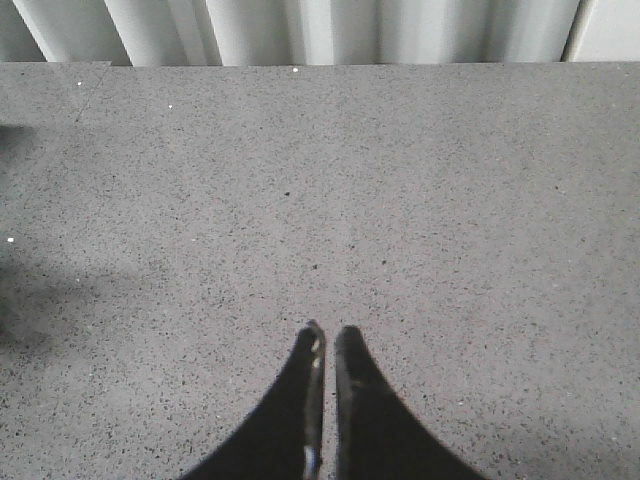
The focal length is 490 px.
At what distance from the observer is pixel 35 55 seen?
2.218 ft

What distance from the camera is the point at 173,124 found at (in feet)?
1.854

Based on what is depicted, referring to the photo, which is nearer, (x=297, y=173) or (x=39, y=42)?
(x=297, y=173)

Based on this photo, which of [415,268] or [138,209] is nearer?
[415,268]

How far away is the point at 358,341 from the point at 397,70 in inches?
21.44

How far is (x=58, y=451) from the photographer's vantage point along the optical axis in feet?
1.144

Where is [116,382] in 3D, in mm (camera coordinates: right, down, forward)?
(-158, 117, 377)

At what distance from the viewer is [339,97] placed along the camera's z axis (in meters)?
0.571

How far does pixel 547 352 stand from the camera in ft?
1.196

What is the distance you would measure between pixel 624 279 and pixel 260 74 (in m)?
0.450

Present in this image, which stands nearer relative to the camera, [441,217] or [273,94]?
[441,217]

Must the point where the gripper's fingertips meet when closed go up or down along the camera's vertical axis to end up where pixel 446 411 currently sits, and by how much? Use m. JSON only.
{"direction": "down", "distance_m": 0.095}

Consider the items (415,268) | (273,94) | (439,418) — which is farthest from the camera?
(273,94)

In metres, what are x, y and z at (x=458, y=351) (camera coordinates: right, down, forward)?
(0.101, 0.092, 0.370)

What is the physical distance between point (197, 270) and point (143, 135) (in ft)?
0.684

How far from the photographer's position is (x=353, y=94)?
1.878ft

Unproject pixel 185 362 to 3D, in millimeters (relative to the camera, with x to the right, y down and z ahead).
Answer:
(-107, 104, 382)

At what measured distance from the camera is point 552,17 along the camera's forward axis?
0.544m

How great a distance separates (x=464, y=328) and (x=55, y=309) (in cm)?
34.1

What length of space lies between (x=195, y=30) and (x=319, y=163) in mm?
266

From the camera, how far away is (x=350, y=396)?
8.2 centimetres

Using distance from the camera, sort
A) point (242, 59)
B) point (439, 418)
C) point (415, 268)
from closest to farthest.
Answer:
point (439, 418)
point (415, 268)
point (242, 59)

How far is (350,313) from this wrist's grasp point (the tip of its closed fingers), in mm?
283

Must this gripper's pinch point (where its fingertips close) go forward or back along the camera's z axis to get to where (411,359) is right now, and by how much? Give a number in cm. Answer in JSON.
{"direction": "forward", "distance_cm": 25.2}

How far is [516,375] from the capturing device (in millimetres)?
356

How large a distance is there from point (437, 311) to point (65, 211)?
0.372 m

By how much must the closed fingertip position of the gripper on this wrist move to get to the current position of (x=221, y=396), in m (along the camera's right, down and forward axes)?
(-0.076, 0.092, 0.246)
